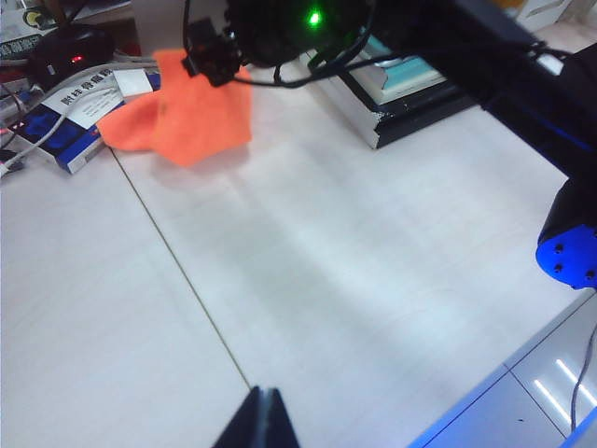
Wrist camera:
**Question:** How long does the black mouse measure from end to end? Report lengths in cm. Digits only.
**Answer:** 10.9

**Question:** Looking at this photo, what's the depth of the black mouse? Report lengths in cm. Digits only.
**Answer:** 54.7

